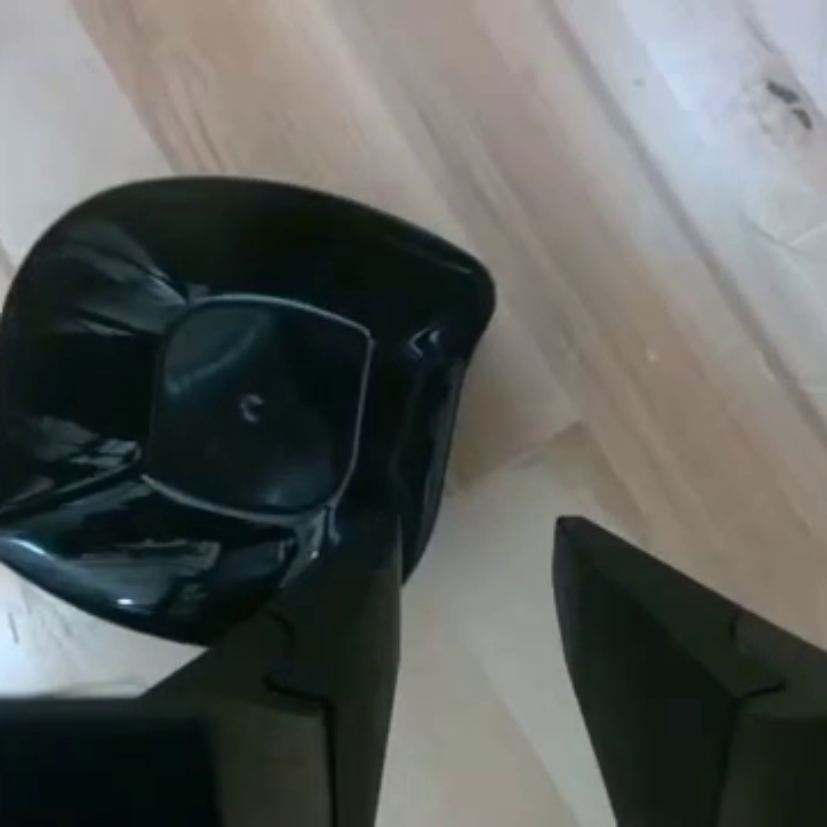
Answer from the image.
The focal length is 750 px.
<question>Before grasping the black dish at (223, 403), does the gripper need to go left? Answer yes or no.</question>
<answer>Yes</answer>
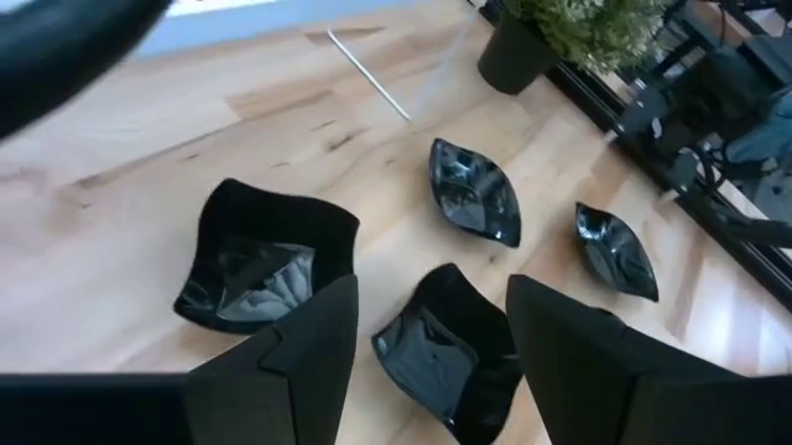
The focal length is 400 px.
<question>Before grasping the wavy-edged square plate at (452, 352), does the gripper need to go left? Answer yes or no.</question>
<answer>No</answer>
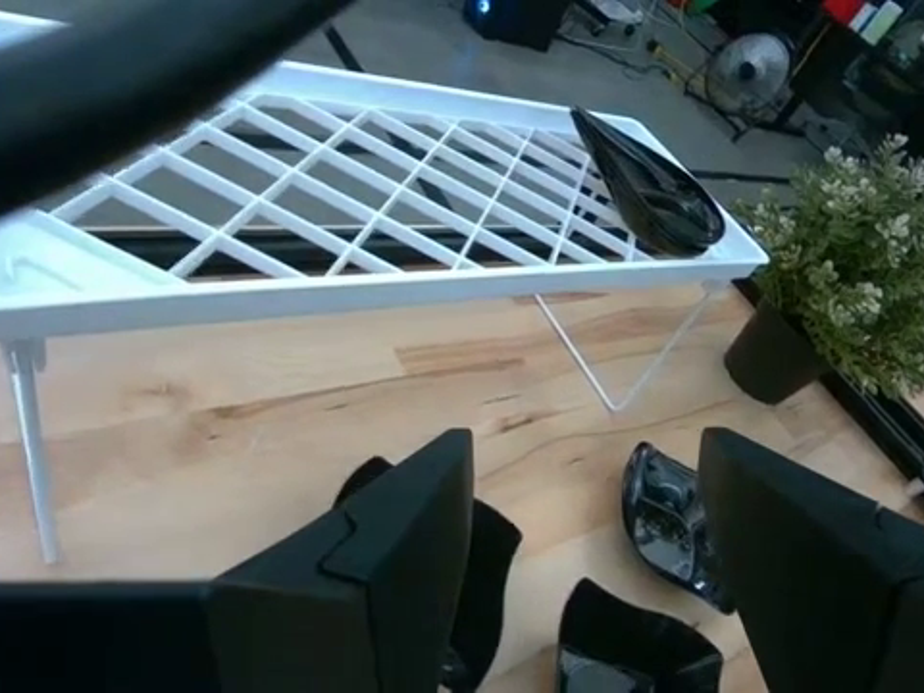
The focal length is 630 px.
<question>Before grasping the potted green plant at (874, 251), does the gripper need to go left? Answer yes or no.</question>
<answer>No</answer>
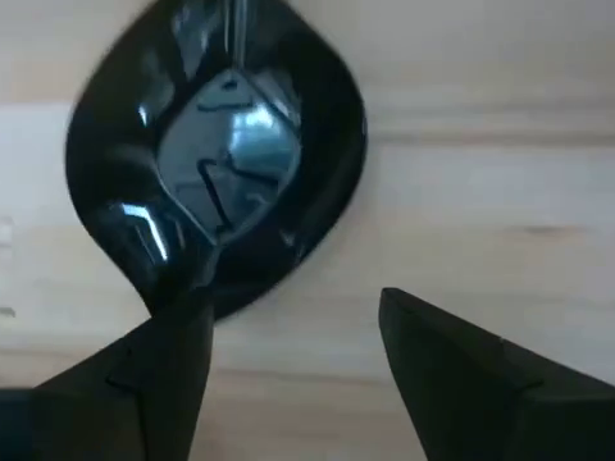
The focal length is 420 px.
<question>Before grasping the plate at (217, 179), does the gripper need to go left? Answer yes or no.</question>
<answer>Yes</answer>
